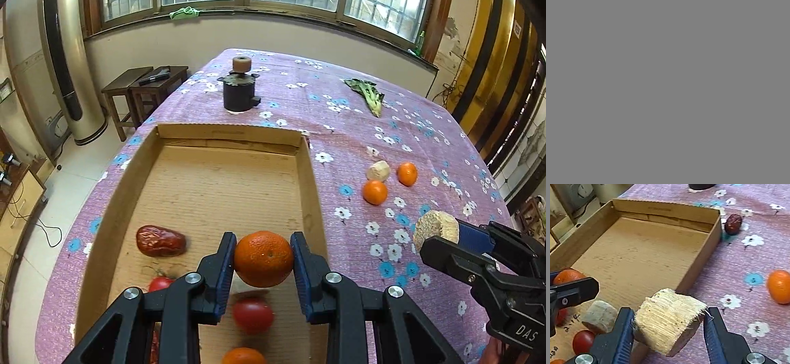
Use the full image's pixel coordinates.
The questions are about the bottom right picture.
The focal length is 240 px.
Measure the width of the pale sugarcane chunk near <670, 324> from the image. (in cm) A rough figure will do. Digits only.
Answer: 3
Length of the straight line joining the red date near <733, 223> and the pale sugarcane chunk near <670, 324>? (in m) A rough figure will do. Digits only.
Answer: 0.23
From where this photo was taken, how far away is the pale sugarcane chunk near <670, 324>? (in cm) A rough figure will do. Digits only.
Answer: 11
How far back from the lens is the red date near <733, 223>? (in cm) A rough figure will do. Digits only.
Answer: 31
